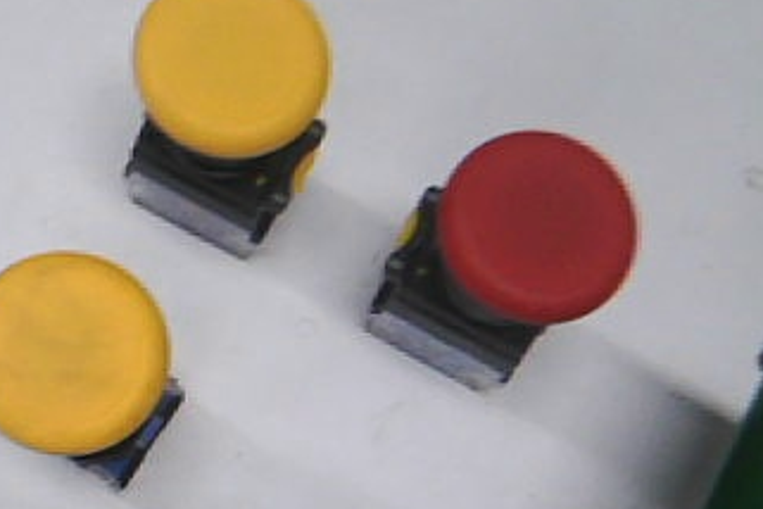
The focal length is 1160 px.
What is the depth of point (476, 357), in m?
0.27
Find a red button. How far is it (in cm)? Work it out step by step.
Position in the image: (536, 210)
Edge pixels: (467, 157), (607, 297)
Apparent span = sqrt((607 - 467)^2 + (297 - 157)^2) = 198 px
True span: about 3.8 cm
Distance from the camera = focal length * true span / apparent span = 1160 * 3.8 / 198 = 22.3 cm
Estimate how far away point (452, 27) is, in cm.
30.9
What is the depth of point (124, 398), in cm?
21.0
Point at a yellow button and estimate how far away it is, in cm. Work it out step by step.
Position in the image: (229, 53)
Edge pixels: (134, 63), (329, 63)
Apparent span = 329 - 134 = 195 px
True span: about 3.7 cm
Distance from the camera = focal length * true span / apparent span = 1160 * 3.7 / 195 = 22.0 cm
